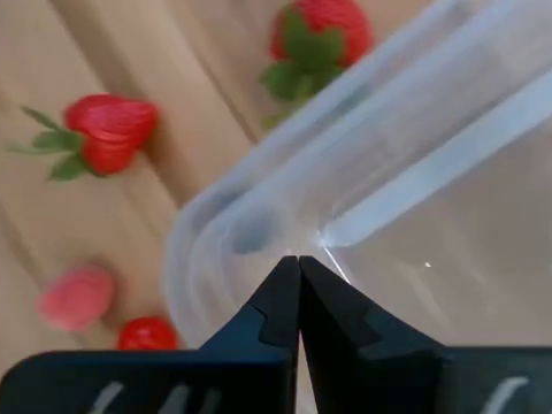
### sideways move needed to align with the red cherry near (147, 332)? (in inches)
2.5 inches left

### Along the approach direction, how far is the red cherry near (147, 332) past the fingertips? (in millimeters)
42 millimeters

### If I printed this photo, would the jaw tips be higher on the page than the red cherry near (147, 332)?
yes

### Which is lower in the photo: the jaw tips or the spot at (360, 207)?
the jaw tips

